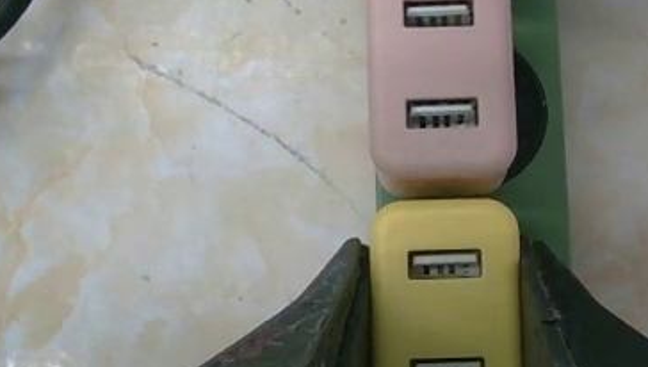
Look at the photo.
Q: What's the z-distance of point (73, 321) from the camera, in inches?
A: 9.3
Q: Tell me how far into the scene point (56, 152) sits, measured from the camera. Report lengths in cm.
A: 23.7
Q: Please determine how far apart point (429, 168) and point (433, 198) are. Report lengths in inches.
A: 0.5
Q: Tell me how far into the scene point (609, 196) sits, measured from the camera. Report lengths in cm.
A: 21.8
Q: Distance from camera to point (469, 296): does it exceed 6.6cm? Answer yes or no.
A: Yes
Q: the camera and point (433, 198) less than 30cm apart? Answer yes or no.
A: Yes
